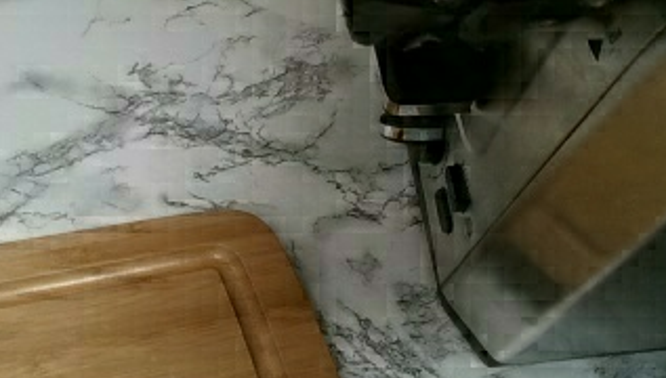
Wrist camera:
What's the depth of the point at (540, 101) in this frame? 6.3in
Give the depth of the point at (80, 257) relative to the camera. 9.0in
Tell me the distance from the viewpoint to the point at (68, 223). 10.0in
